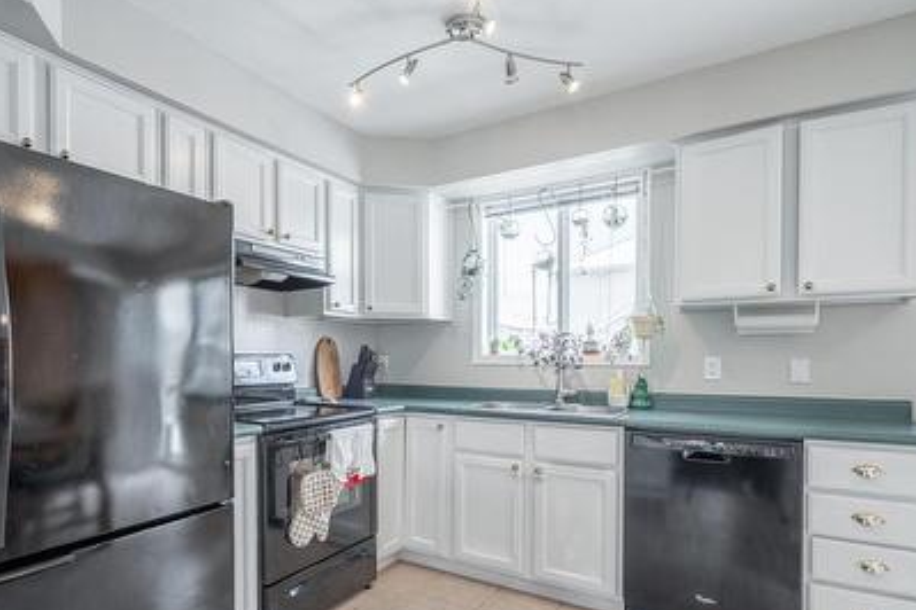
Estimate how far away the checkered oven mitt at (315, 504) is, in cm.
235.3
